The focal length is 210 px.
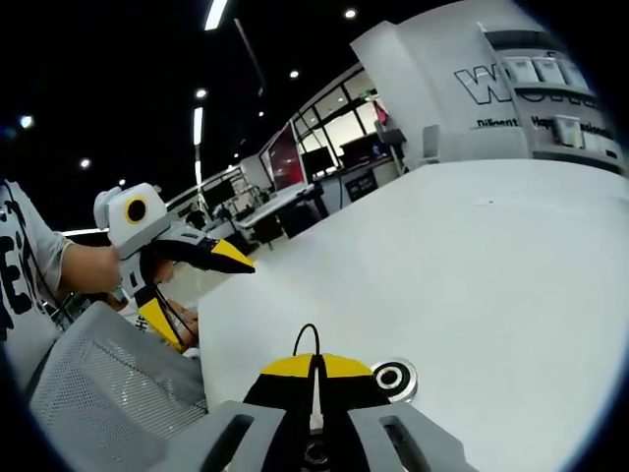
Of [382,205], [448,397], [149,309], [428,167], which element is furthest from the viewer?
[428,167]

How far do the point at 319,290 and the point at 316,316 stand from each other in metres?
0.057

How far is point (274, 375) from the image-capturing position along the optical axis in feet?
0.248

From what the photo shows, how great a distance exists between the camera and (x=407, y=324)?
0.619ft

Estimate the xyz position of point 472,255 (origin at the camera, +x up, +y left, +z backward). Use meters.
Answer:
(-0.006, -0.213, -0.228)

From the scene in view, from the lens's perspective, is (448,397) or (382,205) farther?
(382,205)

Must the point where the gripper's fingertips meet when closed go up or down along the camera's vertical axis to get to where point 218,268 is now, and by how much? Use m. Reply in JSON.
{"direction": "up", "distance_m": 0.044}

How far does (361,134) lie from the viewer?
10.755 feet

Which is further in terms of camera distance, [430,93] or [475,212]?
[430,93]

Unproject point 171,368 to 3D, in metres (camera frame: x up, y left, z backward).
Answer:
(-0.167, 0.207, -0.210)

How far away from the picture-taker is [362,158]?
7.893ft

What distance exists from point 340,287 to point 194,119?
10.900 ft

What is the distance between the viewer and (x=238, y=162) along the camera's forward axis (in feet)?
15.796

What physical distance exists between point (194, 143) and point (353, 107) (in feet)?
9.494

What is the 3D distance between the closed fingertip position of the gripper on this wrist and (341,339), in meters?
0.091

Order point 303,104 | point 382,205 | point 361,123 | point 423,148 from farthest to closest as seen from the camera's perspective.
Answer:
point 303,104, point 361,123, point 423,148, point 382,205

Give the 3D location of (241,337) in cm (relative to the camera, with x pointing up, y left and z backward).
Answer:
(-12.8, 11.1, -27.5)

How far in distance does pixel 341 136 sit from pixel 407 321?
13.721 ft

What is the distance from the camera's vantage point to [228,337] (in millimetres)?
286

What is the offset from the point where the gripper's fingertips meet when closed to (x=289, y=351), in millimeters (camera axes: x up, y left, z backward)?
(-54, 35, -94)

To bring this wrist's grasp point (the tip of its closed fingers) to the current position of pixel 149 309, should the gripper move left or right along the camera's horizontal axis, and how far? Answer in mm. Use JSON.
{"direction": "left", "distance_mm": 146}

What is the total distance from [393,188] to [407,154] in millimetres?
1911

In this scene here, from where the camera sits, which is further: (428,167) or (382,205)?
(428,167)

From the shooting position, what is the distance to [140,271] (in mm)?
150

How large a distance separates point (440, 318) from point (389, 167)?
8.110 ft

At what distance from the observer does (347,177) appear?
205.2 centimetres

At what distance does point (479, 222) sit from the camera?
0.284 metres
